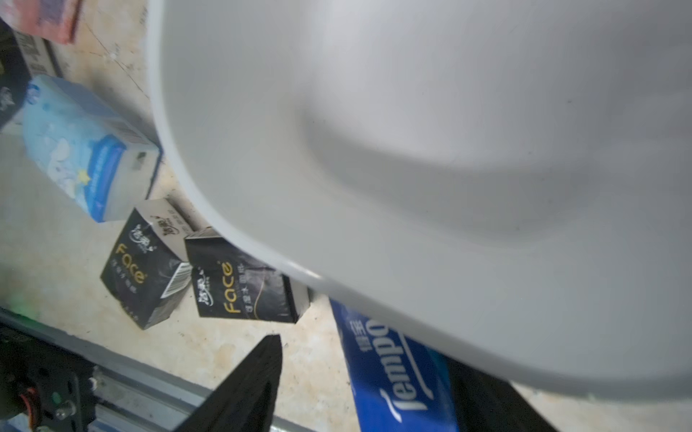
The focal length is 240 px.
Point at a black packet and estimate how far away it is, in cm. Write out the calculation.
Location: (241, 288)
Opposite edges: (190, 261), (287, 322)
Span in the image = √((287 - 190)² + (322 - 261)²) = 115 px
Actual span ≈ 6.2 cm
Distance = focal length × actual span / span in the image = 240 × 6.2 / 115 = 12.9 cm
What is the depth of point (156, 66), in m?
0.068
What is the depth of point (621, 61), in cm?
8.8
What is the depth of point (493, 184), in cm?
10.8
